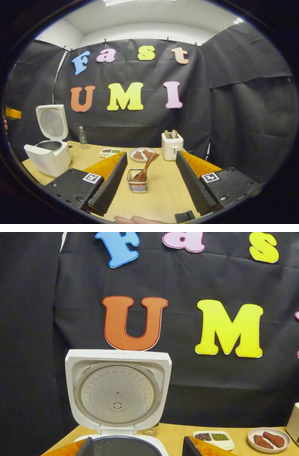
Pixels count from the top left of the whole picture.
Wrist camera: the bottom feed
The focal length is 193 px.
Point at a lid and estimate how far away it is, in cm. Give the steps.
Position in the image: (117, 393)
Endpoints: (67, 390), (167, 392)
Apparent size = √((167 − 67)² + (392 − 390)²) = 100 px
Physical size ≈ 22.1 cm
Depth = focal length × physical size ÷ apparent size = 193 × 22.1 ÷ 100 = 42.7 cm
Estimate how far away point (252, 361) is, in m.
0.804
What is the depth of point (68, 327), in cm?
87.2
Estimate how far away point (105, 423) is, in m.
0.443
